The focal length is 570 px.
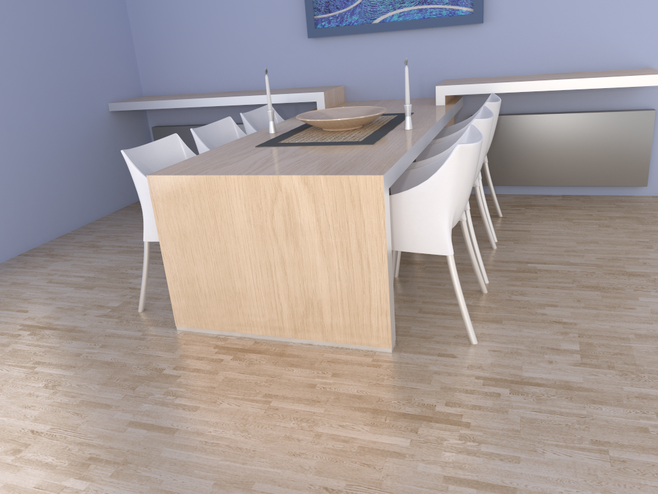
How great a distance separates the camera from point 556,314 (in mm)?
2443

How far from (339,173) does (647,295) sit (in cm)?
153

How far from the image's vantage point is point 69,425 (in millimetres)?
1981

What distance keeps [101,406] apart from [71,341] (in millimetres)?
619

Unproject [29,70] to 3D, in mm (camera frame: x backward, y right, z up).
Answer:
(-3816, -2003, 1181)

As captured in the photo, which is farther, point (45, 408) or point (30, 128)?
point (30, 128)

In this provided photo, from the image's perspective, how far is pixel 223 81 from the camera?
463 centimetres

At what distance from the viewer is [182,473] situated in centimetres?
171

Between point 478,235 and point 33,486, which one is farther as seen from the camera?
point 478,235

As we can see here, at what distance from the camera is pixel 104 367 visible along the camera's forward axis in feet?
7.65

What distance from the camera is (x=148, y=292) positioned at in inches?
119

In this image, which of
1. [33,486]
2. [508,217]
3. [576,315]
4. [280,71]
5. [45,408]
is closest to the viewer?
[33,486]

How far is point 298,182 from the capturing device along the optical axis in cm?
213

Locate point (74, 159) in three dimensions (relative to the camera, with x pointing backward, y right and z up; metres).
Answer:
(-4.21, -1.88, 0.64)

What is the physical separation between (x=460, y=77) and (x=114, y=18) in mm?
2763

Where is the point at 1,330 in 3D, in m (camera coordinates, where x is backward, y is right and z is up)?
(-2.73, -1.57, -0.40)

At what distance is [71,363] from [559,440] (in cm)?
190

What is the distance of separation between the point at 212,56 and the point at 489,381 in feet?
11.8

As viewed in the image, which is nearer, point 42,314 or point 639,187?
point 42,314

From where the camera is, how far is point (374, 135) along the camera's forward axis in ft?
9.15

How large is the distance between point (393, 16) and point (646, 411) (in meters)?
3.08

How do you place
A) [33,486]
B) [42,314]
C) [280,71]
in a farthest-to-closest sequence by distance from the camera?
[280,71] > [42,314] > [33,486]

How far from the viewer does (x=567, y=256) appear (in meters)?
3.02
